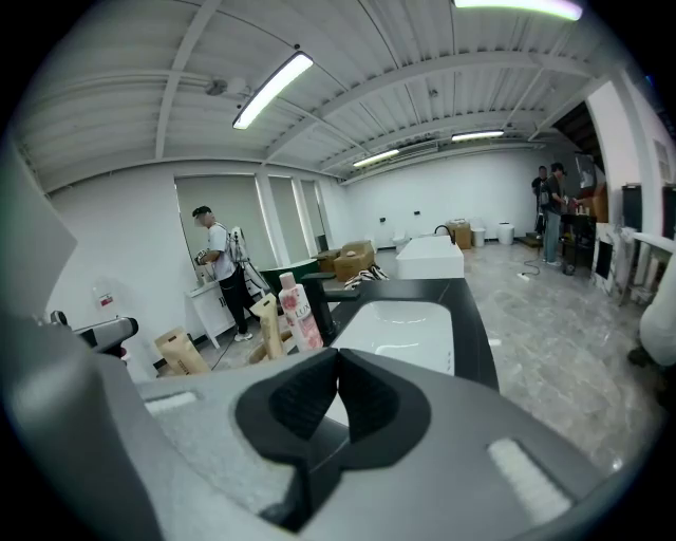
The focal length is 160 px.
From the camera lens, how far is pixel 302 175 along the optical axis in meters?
3.857

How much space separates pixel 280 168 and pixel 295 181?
515 millimetres

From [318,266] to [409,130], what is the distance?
3630 mm

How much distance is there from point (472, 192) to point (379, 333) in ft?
16.809

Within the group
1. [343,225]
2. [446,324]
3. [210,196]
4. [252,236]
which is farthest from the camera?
[343,225]

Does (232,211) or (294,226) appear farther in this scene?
(294,226)

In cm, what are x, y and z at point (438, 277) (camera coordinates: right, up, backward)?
(112.4, -8.1, -163.1)

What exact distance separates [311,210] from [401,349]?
4.490m

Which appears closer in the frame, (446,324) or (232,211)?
(446,324)

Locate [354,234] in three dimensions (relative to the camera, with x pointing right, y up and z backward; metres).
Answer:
(0.544, 1.286, -5.588)

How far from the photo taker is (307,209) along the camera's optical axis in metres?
4.248

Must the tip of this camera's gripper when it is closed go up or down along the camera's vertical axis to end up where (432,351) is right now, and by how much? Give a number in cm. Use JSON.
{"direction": "down", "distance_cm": 15.4}

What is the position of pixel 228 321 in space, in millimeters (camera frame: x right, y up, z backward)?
(-1522, -712, -1895)

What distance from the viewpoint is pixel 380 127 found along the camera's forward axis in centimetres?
258.8

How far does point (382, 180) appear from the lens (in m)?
4.529

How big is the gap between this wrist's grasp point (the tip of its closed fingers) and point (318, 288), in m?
0.331

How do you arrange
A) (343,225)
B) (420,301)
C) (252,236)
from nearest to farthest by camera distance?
(420,301) < (252,236) < (343,225)

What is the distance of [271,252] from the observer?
10.887 ft

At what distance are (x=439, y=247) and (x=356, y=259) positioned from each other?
1.476 meters

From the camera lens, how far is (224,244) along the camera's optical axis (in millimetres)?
1562

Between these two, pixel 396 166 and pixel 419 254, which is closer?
pixel 419 254

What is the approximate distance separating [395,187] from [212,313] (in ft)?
17.449

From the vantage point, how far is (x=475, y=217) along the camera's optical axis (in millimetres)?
3547

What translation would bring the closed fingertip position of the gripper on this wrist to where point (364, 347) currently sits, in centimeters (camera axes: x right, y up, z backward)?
(8.4, -17.6, -33.9)

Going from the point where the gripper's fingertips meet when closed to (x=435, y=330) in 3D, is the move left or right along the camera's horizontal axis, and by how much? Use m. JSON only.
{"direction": "right", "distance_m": 0.286}

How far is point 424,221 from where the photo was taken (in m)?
4.358

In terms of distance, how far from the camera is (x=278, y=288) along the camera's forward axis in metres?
2.819
